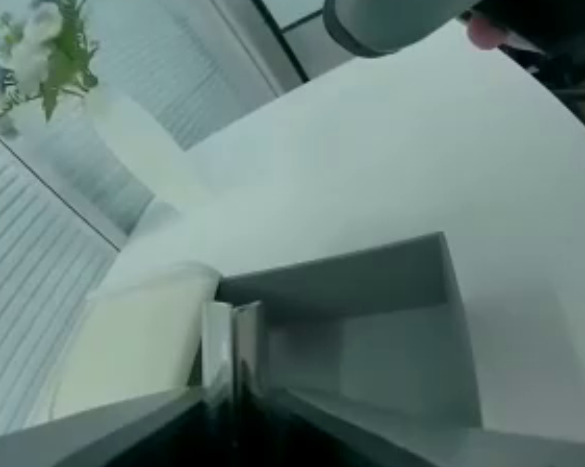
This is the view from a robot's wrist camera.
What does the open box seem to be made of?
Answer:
Probably plastic or cardboard
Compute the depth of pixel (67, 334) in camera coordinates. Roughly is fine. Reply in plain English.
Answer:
39 cm or so.
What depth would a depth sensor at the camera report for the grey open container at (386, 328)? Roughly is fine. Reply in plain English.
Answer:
The depth is 18 cm.
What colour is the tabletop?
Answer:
The tabletop is white.
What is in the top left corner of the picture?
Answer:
White flowers with green leaves
